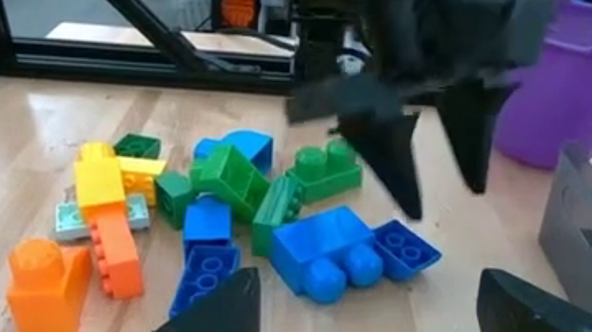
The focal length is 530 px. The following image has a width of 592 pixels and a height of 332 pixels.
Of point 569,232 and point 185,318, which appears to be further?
point 569,232

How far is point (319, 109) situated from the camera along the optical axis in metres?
0.283

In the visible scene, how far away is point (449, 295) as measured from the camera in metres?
0.359

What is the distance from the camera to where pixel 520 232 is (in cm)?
42.4

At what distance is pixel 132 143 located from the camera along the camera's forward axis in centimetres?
46.0

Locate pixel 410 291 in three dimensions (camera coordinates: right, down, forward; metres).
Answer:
(0.079, 0.087, 0.361)

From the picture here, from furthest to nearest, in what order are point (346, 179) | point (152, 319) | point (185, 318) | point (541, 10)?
1. point (346, 179)
2. point (152, 319)
3. point (541, 10)
4. point (185, 318)

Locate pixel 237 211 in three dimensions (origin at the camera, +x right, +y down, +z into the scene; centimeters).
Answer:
(-4.2, 3.4, 39.4)

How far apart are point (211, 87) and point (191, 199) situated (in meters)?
0.244

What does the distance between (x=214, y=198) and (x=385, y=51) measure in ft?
0.550

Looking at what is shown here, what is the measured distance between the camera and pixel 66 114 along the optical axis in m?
0.548

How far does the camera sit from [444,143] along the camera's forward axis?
544mm

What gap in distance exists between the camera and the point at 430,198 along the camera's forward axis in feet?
1.504

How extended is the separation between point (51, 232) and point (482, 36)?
0.319 meters

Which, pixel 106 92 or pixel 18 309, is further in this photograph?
pixel 106 92

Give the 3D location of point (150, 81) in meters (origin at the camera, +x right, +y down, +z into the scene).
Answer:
(-0.161, -0.093, 0.609)

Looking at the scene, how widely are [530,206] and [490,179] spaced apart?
4.6cm

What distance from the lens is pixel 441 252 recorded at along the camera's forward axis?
0.398 meters

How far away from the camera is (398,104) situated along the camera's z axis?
29.3 cm

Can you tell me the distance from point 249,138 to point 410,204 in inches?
7.58

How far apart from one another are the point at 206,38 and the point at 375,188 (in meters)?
0.370

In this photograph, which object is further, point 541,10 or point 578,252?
point 578,252

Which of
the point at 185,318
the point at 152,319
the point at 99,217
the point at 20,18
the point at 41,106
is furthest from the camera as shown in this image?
the point at 20,18
